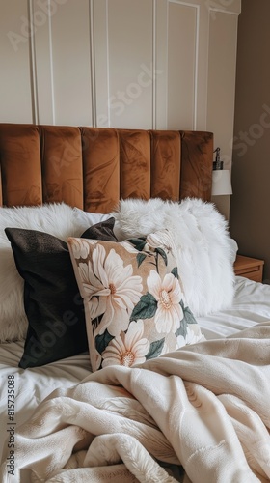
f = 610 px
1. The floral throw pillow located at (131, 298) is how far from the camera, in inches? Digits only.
79.6
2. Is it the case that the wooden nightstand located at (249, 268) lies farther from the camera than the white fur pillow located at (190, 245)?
Yes
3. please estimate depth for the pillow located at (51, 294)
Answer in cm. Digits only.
209.6
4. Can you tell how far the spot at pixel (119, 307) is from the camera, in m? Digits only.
1.995
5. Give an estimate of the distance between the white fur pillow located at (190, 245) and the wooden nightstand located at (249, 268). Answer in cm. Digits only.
94.2
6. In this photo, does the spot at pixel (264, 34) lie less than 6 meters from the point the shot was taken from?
Yes
